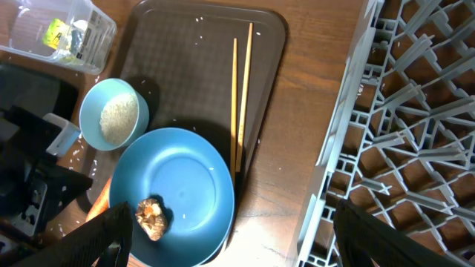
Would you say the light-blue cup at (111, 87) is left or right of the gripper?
left
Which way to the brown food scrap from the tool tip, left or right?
left
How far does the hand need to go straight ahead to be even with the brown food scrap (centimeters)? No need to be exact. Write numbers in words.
twenty-one centimetres
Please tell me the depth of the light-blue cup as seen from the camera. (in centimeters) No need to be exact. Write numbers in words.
forty-two centimetres
